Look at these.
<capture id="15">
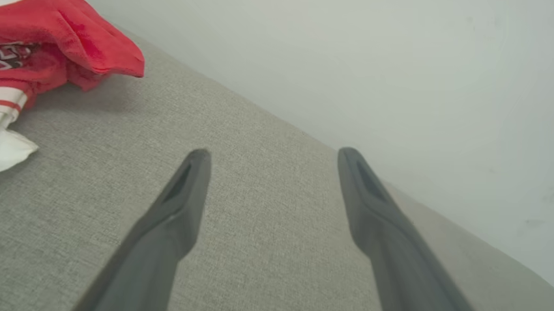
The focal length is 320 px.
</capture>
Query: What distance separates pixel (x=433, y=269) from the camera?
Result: 6.6 cm.
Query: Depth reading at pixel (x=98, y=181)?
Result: 23.9 cm.
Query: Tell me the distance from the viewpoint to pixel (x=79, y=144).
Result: 25.2 cm.
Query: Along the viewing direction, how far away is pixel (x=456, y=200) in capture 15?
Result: 75.6 cm.
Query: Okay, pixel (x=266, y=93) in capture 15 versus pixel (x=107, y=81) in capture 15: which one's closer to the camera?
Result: Pixel (x=107, y=81) in capture 15.
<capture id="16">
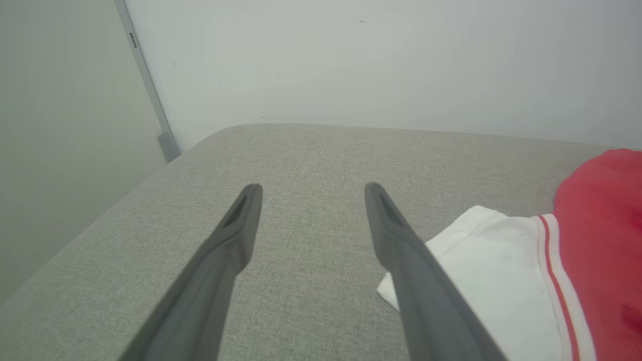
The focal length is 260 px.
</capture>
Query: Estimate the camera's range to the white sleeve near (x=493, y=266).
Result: 20.7 cm.
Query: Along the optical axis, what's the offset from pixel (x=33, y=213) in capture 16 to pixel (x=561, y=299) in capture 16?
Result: -33.6 cm.
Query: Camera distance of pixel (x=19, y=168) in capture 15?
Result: 21.6 cm.
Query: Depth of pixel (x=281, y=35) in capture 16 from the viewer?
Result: 59.9 cm.
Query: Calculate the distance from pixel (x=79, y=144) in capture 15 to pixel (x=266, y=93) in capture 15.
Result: 44.7 cm.
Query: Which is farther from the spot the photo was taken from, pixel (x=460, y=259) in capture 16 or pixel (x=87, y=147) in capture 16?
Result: Pixel (x=87, y=147) in capture 16.
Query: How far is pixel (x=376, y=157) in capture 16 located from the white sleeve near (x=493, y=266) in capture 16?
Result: 19.8 cm.
